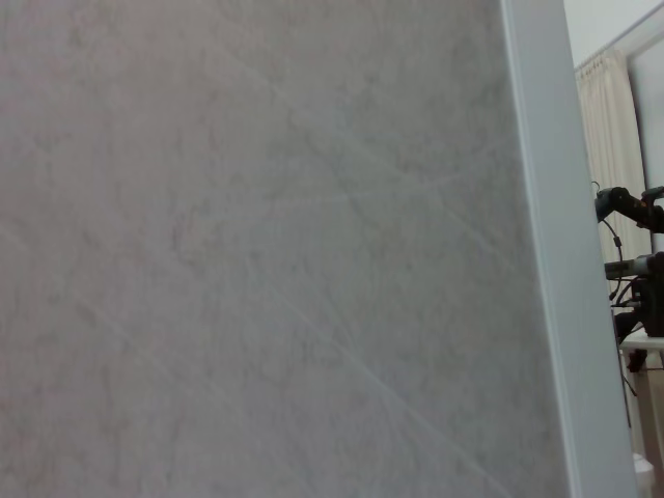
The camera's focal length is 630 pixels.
### Tell me the distance from the viewpoint to the grey wall @ column 259, row 249. Give it in centimetres.
53.2

### Work out how far the point at column 374, row 75 is from the camera's viewpoint. Give it in centimetres.
56.2

### Work out how far the point at column 243, row 469 is from the camera's viewpoint. Give it in centimetres.
51.1

### Estimate the camera's range to the point at column 361, row 255. Give it in centimetres.
54.1

### The point at column 601, row 391 closer than 90 cm to the lens? (yes/no)
Yes.

### how far away is the point at column 51, row 28 from the camera in this shot
Give it in centimetres.
53.4

